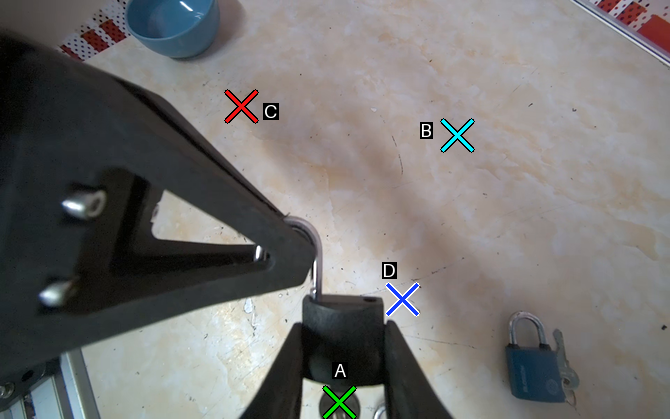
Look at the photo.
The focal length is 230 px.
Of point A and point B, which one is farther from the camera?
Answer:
point B
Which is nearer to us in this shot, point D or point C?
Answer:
point D
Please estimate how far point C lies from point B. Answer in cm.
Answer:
26.9
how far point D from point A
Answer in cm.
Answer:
15.2
